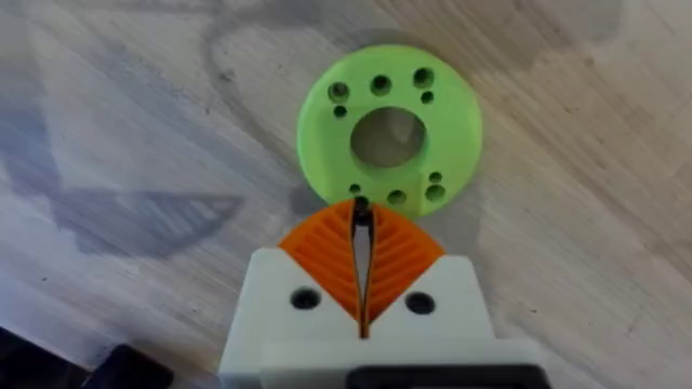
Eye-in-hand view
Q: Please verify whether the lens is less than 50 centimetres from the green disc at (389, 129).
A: Yes.
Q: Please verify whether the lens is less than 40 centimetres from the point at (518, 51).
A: Yes.
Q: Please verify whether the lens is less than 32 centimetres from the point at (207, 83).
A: Yes.
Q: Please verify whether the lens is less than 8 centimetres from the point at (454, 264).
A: No.
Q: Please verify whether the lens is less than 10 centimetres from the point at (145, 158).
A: No.
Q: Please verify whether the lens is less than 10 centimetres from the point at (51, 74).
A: No.
